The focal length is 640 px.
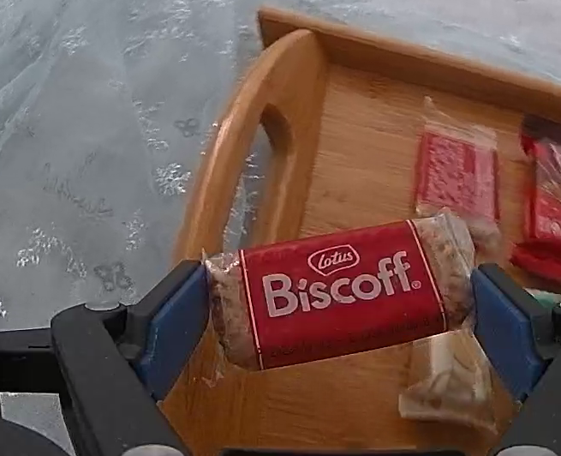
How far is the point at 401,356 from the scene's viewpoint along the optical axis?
0.212 metres

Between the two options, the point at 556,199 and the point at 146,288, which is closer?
the point at 146,288

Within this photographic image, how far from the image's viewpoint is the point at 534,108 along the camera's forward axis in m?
0.315

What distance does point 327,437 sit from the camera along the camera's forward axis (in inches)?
7.48

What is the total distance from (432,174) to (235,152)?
0.092 m

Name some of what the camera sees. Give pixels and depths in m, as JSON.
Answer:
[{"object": "red Biscoff pack", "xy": [340, 297], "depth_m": 0.145}]

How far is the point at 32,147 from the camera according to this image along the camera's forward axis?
23.5 cm

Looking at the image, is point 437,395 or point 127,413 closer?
point 127,413

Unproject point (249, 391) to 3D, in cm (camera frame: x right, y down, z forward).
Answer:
(-1.0, 5.0, 19.1)

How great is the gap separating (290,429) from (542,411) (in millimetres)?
128

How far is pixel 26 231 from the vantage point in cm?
22.1

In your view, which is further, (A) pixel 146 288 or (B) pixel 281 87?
(B) pixel 281 87

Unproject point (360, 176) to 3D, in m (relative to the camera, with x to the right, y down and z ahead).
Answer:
(0.034, -0.022, 0.269)

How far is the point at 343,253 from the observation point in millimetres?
150

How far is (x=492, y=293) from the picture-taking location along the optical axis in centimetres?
12.4

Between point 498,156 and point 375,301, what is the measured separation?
178 mm

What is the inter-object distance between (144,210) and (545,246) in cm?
15.5

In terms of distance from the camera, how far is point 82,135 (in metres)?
0.239
